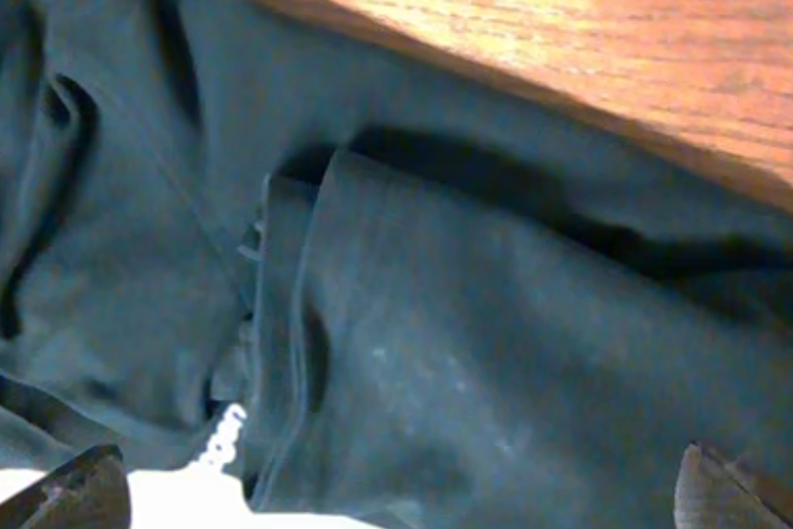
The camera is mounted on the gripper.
> The distance from the gripper fingertips to the black garment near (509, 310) is what (mm)? Leave out the unit.
115
